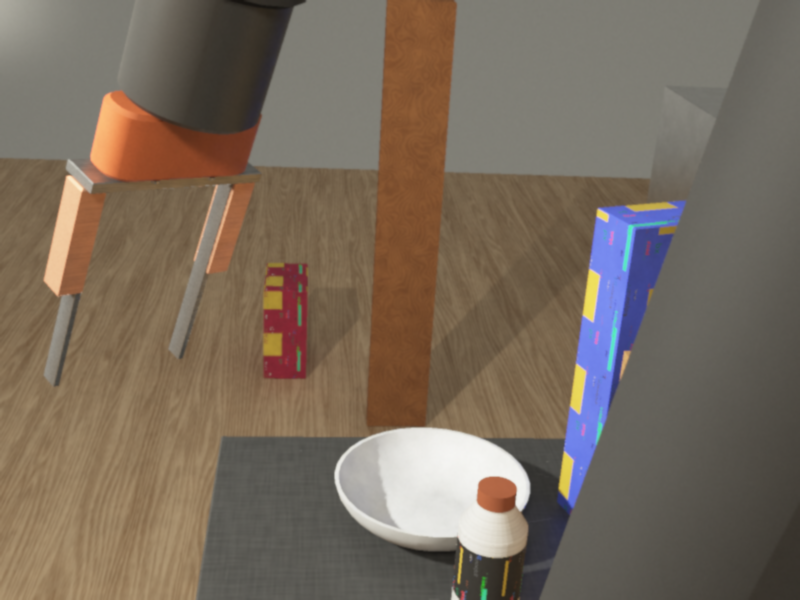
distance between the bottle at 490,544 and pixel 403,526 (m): 0.151
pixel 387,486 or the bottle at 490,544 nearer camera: bottle at 490,544
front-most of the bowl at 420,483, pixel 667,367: pixel 667,367
